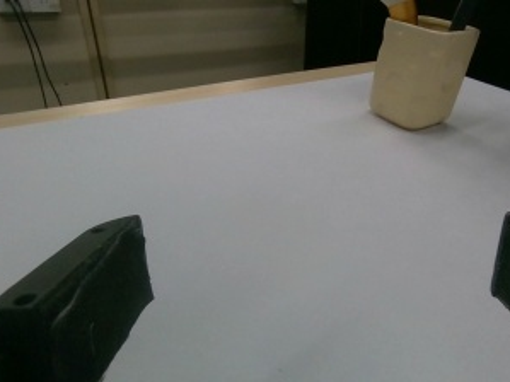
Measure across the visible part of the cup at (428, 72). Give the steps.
Real span ≈ 9.8 cm
Edge pixels: (379, 54), (461, 84)
Span in pixels = √((461 − 379)² + (84 − 54)²) = 87 px
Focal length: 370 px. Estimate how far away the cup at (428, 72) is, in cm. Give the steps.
Distance = focal length × real span / span in pixels = 370 × 9.8 / 87 = 41.7 cm
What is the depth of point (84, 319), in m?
0.07
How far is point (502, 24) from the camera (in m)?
0.87
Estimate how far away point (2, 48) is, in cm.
113.8
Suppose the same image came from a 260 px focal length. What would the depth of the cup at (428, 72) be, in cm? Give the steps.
Distance = focal length × real span / span in pixels = 260 × 9.8 / 87 = 29.3 cm
